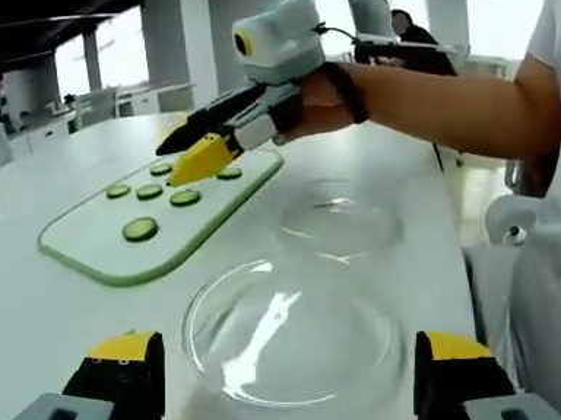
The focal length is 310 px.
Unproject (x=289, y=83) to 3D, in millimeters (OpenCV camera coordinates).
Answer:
(8, -109, 251)

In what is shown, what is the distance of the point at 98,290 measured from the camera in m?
0.191

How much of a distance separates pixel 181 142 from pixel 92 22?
6.887 metres

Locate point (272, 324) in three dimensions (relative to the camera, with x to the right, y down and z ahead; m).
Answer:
(-0.005, 0.063, 0.162)

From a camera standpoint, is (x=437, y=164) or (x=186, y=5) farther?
(x=186, y=5)

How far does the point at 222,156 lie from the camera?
0.234 meters

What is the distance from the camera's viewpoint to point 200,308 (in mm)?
176

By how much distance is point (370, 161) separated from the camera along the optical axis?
368mm

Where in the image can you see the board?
[97, 245]

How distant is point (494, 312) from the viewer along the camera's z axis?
24.5cm

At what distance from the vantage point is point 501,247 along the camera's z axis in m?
0.337

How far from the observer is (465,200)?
1.722 m

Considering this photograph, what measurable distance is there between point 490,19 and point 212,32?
4.470m

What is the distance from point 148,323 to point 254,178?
0.207 m

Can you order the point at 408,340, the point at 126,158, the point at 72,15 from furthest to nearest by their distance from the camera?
1. the point at 72,15
2. the point at 126,158
3. the point at 408,340

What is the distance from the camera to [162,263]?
210 mm

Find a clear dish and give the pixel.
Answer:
(291,333)

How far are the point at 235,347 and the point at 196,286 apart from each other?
0.060m
